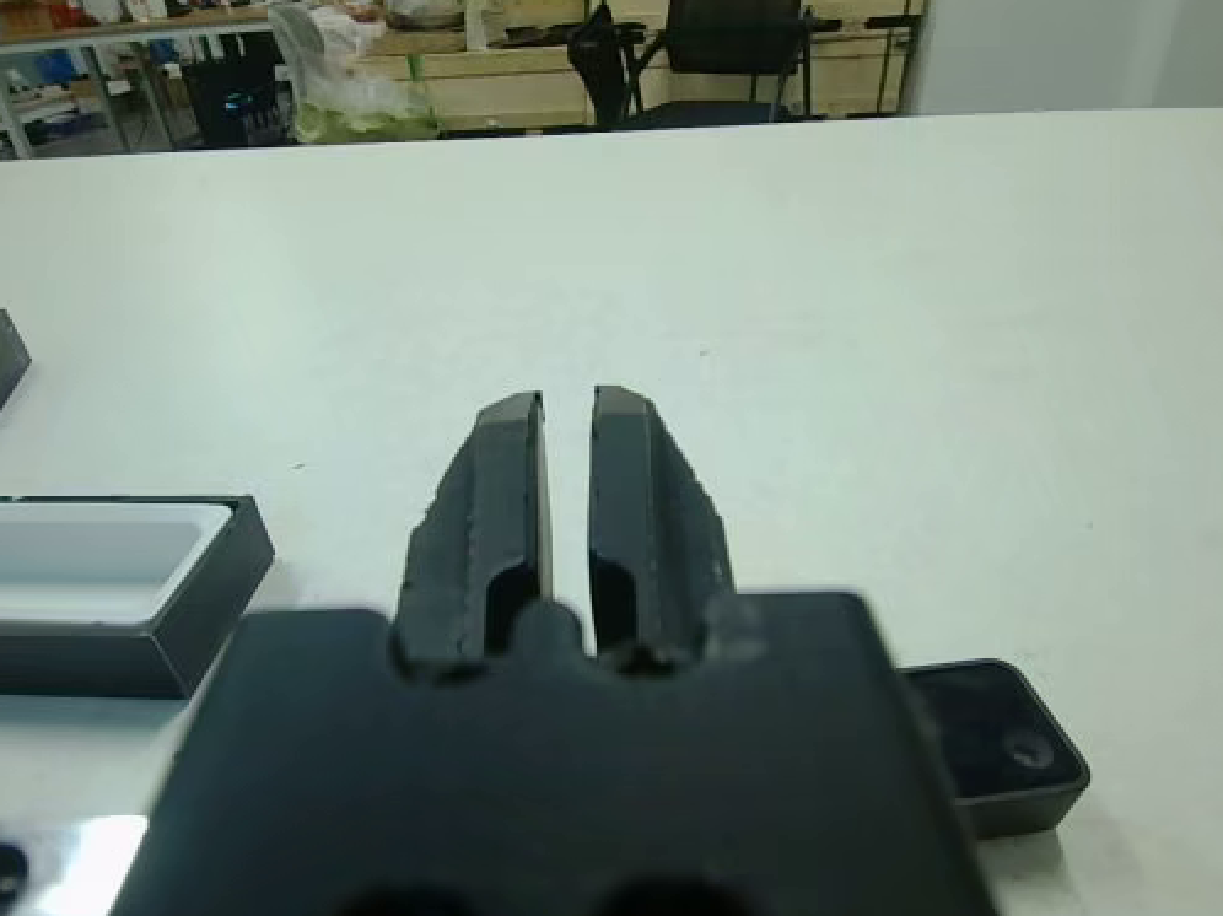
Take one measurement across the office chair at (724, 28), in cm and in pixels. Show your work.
True size ~ 65.9 cm
Edges: (575, 35), (810, 25)
Apparent size = sqrt((810 - 575)**2 + (35 - 25)**2) = 235 px
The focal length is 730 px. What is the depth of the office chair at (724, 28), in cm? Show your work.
Depth = focal length * true size / apparent size = 730 * 65.9 / 235 = 204.7 cm
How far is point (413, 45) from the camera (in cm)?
247.5
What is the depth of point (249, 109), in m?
3.59
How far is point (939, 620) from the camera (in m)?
0.17
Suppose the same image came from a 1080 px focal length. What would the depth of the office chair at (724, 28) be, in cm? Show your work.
Depth = focal length * true size / apparent size = 1080 * 65.9 / 235 = 302.9 cm
